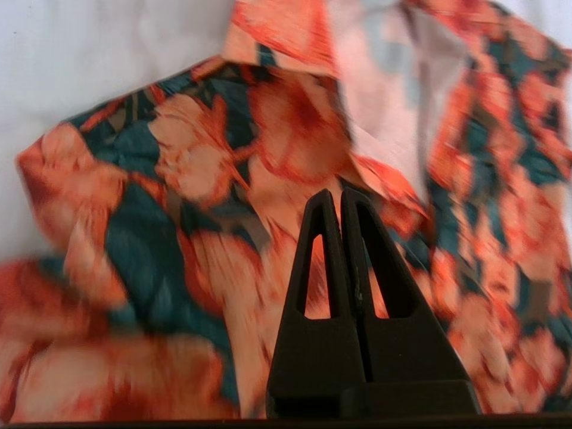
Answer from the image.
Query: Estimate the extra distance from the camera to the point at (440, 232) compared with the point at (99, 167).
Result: ~123 millimetres
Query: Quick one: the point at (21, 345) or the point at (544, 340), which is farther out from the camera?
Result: the point at (544, 340)
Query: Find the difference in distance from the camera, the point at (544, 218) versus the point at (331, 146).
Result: ~172 millimetres
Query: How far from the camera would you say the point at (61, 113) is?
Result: ~203 millimetres
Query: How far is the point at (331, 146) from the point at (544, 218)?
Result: ~319 millimetres
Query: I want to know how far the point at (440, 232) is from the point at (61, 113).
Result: ~281 millimetres
